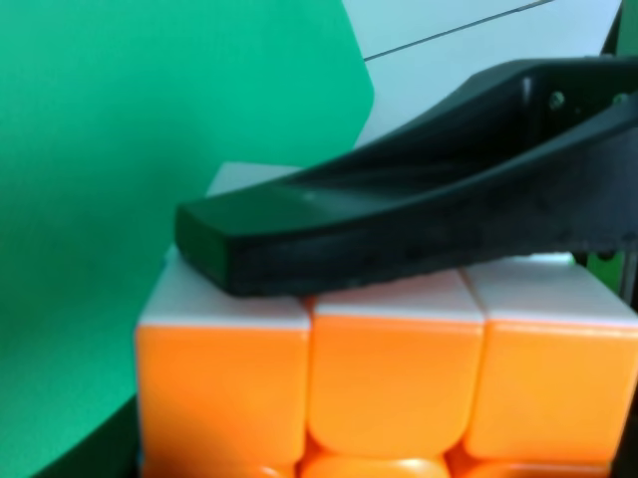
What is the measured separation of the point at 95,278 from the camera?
0.338 meters

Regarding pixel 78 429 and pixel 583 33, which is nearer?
pixel 78 429

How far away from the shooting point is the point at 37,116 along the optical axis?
320mm

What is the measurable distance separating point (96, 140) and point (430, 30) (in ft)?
1.694

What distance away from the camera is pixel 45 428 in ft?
0.989

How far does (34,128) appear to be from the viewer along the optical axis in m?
0.317

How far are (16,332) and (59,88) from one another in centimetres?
13.3

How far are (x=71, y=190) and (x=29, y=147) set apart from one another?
31 mm

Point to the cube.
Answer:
(399, 369)

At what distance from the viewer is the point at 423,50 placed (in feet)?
2.495

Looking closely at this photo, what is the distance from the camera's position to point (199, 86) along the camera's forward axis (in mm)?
440

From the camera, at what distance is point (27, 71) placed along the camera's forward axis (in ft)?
1.044

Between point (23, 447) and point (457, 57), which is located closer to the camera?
point (23, 447)

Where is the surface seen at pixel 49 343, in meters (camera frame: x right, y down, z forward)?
(-0.136, 0.054, 0.309)

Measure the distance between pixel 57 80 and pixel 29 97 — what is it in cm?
2.2

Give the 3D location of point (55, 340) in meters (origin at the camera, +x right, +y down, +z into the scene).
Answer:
(-0.134, 0.053, 0.312)

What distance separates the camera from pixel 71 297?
1.061ft

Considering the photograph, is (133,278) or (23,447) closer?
(23,447)
